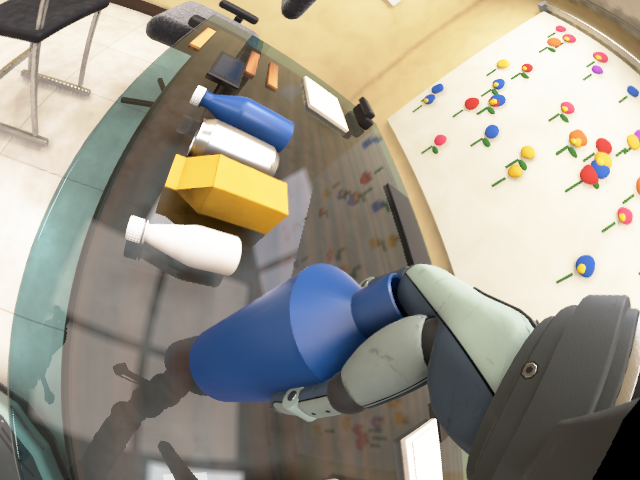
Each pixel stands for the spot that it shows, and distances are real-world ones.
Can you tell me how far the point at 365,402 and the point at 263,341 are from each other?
0.055 m

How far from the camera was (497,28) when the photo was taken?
54.42 inches

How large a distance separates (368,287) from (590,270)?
59.53 inches

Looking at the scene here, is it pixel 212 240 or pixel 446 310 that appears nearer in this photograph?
pixel 446 310

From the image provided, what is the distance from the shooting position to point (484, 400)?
0.133ft

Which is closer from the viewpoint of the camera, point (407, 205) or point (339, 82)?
point (407, 205)

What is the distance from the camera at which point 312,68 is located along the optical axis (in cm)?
241.6

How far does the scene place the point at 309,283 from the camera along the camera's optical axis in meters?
0.114

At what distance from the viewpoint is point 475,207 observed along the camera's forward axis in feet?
4.588

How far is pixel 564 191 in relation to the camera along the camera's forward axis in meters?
0.945

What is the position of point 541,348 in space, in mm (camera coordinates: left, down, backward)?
(-44, 22, -34)

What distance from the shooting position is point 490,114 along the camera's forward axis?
1.393 m

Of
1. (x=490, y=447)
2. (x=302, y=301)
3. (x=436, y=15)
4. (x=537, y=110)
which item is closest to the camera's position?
(x=490, y=447)

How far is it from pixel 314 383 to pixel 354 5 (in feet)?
9.765

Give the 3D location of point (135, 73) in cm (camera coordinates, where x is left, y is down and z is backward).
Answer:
(123.4, -111.3, -110.9)

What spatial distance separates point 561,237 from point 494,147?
29.63 inches

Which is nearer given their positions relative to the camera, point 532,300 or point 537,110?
point 532,300

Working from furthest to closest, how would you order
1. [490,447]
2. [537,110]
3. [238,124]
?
1. [537,110]
2. [238,124]
3. [490,447]

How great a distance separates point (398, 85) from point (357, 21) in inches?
33.29

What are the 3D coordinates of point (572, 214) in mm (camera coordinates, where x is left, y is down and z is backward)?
(-1394, -141, -894)

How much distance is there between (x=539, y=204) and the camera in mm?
1067

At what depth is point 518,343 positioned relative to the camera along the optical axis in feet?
0.146

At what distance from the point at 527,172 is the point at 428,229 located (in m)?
0.812
